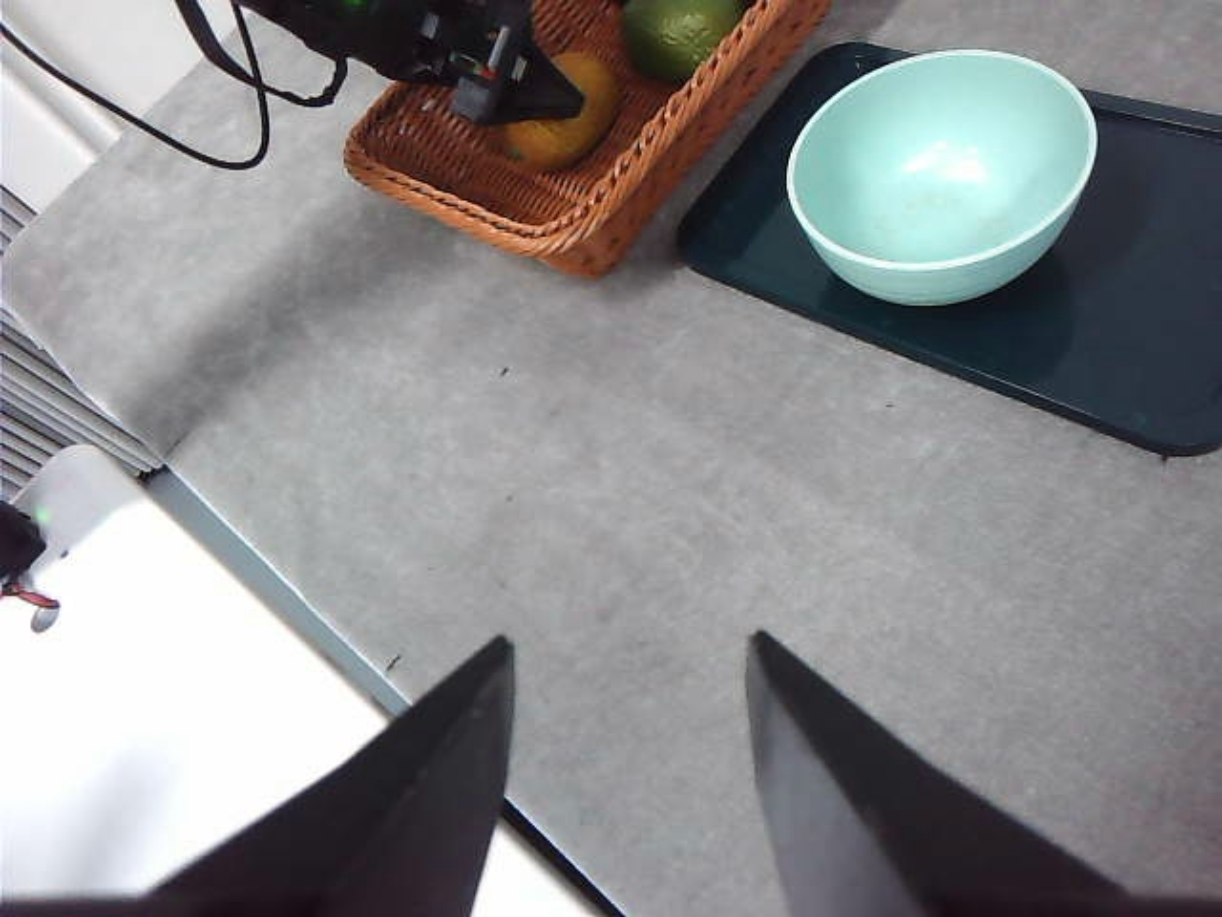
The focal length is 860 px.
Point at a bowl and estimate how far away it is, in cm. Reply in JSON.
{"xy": [940, 172], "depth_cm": 40.8}
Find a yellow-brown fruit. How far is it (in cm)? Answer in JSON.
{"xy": [564, 144], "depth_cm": 46.7}
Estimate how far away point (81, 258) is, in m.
0.65
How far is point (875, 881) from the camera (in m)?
0.07
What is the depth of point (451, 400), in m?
0.46
